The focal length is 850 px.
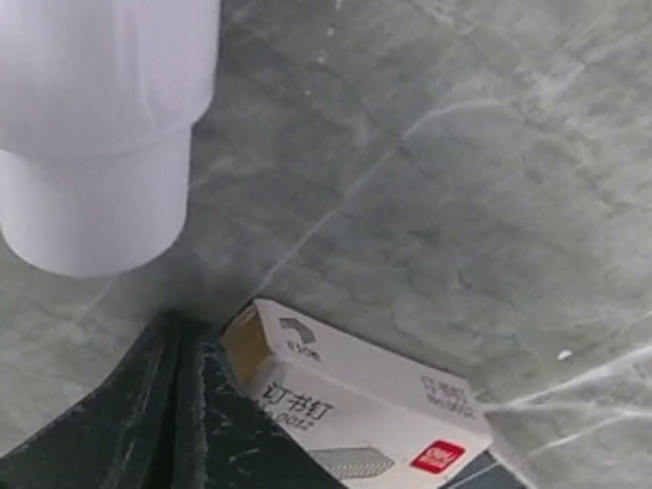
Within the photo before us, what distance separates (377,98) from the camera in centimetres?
12.9

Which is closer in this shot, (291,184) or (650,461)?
(291,184)

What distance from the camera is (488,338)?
171mm

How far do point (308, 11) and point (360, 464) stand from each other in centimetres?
8.4

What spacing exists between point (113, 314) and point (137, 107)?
0.065 meters

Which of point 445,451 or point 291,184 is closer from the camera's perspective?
point 291,184

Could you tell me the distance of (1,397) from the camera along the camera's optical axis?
0.496 ft

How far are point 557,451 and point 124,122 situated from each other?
0.149m

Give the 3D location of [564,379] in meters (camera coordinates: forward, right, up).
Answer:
(0.185, 0.049, -0.028)

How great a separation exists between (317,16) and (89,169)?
43mm

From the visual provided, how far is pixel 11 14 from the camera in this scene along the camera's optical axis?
0.078 m

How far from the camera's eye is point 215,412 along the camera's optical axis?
0.097 metres

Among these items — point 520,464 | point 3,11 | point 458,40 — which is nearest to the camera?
point 3,11

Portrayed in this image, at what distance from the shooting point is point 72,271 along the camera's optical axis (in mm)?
102

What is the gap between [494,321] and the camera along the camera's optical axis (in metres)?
0.168

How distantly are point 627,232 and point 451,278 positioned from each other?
0.033 meters

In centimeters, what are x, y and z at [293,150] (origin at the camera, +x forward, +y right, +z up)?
(13.1, -0.5, 1.5)

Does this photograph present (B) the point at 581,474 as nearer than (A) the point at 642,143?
No

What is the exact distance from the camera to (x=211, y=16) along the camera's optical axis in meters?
0.091

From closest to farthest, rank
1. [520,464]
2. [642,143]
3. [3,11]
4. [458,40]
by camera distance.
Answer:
[3,11] < [458,40] < [642,143] < [520,464]

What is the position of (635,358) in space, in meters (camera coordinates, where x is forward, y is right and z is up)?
(0.185, 0.064, -0.024)

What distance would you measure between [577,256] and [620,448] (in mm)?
68

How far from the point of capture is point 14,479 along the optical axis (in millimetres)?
75
